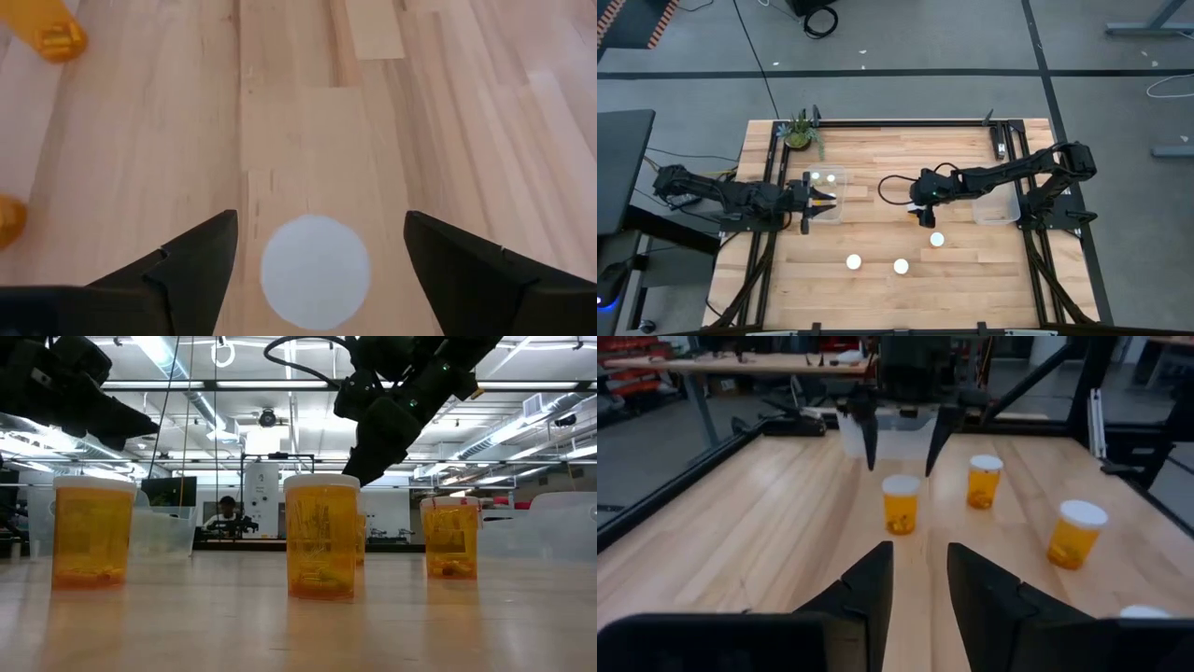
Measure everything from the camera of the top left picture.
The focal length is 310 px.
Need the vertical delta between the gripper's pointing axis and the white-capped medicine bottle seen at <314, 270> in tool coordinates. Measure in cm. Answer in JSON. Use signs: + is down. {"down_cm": 2.4}
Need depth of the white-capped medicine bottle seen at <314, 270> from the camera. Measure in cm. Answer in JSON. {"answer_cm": 12.1}
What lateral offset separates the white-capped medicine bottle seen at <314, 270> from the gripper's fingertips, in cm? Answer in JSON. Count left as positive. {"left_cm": 0.4}
